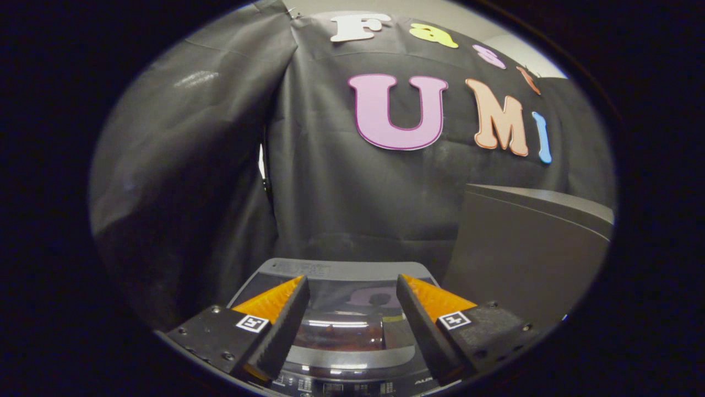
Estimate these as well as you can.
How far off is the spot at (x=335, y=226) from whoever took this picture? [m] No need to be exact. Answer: 0.58
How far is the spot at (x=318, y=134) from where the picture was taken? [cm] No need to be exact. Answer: 49
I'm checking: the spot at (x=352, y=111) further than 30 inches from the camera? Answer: no
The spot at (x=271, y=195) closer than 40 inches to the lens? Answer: yes
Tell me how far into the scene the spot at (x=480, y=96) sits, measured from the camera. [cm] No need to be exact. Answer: 37
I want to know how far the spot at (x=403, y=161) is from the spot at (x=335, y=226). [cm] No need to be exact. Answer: 31
